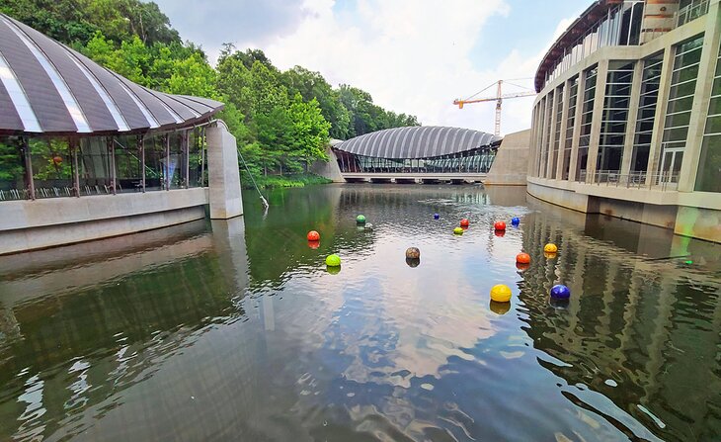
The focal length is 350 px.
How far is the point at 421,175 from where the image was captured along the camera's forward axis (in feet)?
221

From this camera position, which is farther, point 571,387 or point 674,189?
point 674,189

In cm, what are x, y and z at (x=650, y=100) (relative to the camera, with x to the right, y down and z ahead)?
(1990, -827, 2389)

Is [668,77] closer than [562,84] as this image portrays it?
Yes

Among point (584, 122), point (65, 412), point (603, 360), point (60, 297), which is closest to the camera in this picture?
point (65, 412)

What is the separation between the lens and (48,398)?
6.28 metres

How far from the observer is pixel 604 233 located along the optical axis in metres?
19.6

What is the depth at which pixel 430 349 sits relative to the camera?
7.85m

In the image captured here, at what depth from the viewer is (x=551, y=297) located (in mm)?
10469

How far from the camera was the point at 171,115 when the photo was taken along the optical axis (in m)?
20.0

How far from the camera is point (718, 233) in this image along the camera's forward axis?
54.3 ft

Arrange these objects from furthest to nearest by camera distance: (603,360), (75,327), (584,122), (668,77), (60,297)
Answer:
1. (584,122)
2. (668,77)
3. (60,297)
4. (75,327)
5. (603,360)

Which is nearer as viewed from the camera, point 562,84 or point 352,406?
point 352,406

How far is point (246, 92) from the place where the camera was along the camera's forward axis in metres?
51.8

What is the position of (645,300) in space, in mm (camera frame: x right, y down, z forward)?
(8578, 2379, 10477)

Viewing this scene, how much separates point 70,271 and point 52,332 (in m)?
5.58

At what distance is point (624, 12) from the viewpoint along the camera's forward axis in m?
24.7

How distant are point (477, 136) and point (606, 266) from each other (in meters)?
54.6

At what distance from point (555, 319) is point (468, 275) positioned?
151 inches

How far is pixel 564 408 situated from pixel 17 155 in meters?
30.1

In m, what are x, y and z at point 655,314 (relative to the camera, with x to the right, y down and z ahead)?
(8.07, 2.57, 9.52)

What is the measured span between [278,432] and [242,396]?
124 cm

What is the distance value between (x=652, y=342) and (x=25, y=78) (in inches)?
948
